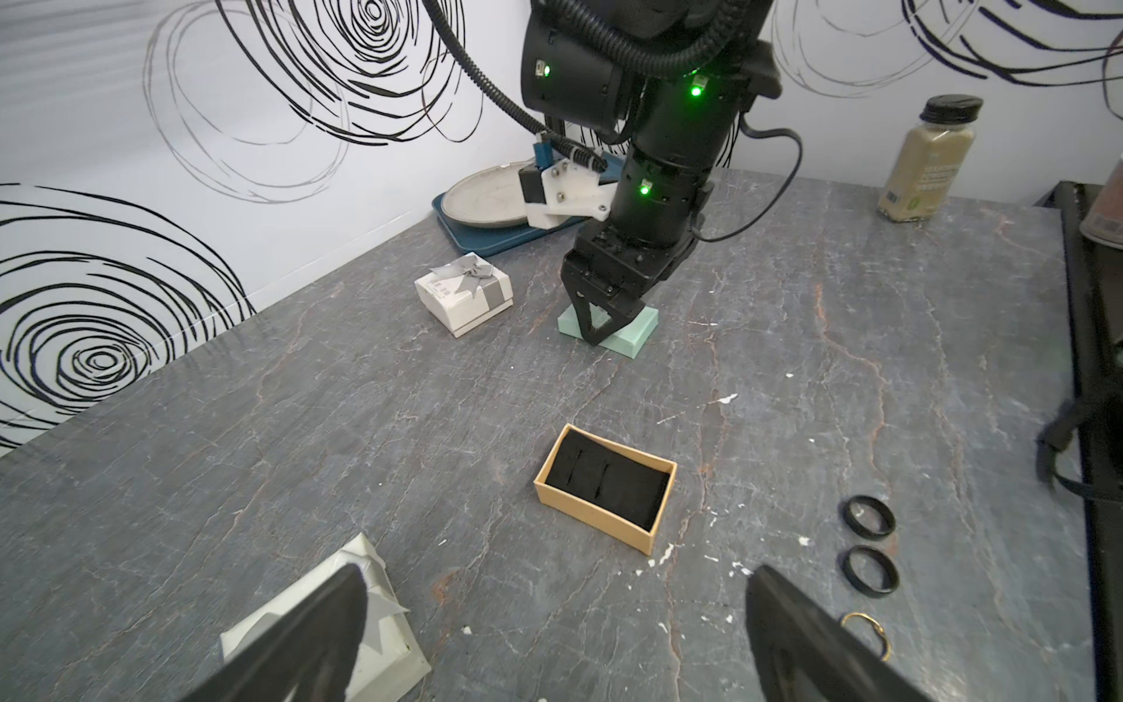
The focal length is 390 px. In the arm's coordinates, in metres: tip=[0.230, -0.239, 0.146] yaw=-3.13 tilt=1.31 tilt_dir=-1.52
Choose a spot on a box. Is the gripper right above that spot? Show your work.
Box: at (592, 516)
Going straight down, the gripper lands at: (597, 699)
Gap right in the image ≈ 0.004 m
Gap up in the image ≈ 0.079 m
Image right, in the arm's axes = (cos(yaw), sin(yaw)) = (cos(-3.13), sin(-3.13)) = (-1.000, -0.012)
Image up, in the arm's axes = (-sin(yaw), cos(yaw)) = (0.012, -1.000)
Move = gap right × image right + gap up × image up = 0.004 × (-1.000, -0.012) + 0.079 × (0.012, -1.000) = (-0.003, -0.079) m
New position = tip + move = (0.230, -0.239) + (-0.003, -0.079) = (0.227, -0.318) m
Distance to move = √((-0.003)² + (-0.079)²) = 0.079 m
Lined up (within 0.02 m)? 0.079 ≥ 0.02, so no
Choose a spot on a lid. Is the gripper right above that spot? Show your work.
Lid: at (635, 340)
Going straight down, the gripper lands at: (597, 699)
Gap right in the image ≈ 0.051 m
Gap up in the image ≈ 0.224 m
Image right, in the arm's axes = (cos(yaw), sin(yaw)) = (cos(-3.13), sin(-3.13)) = (-1.000, -0.012)
Image up, in the arm's axes = (-sin(yaw), cos(yaw)) = (0.012, -1.000)
Move = gap right × image right + gap up × image up = 0.051 × (-1.000, -0.012) + 0.224 × (0.012, -1.000) = (-0.048, -0.225) m
New position = tip + move = (0.230, -0.239) + (-0.048, -0.225) = (0.182, -0.464) m
Distance to move = √((-0.048)² + (-0.225)²) = 0.230 m
Lined up (within 0.02 m)? 0.230 ≥ 0.02, so no
